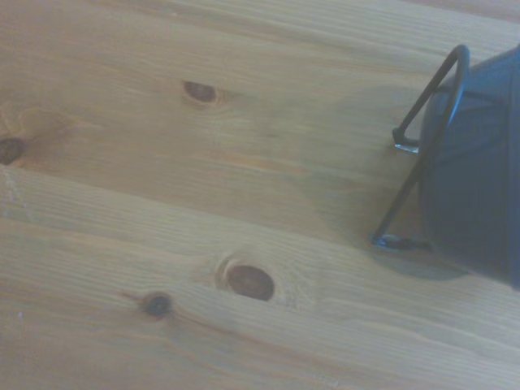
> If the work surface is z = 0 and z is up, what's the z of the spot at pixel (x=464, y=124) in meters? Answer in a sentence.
Its height is 0.106 metres.
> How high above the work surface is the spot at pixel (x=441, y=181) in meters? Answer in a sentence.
Its height is 0.093 metres.
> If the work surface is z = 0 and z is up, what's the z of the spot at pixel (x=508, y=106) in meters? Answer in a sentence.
Its height is 0.120 metres.
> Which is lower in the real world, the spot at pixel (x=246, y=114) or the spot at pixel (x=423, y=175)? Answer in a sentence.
The spot at pixel (x=246, y=114) is lower.
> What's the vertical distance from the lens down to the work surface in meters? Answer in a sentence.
It's 0.314 metres up.
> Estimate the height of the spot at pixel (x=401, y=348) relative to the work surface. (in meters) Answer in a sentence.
Its height is 0.000 metres.
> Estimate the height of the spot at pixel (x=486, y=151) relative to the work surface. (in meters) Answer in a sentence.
Its height is 0.111 metres.
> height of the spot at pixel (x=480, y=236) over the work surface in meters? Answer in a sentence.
It's 0.089 metres up.
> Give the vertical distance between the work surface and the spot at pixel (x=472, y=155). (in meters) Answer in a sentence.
Its height is 0.106 metres.
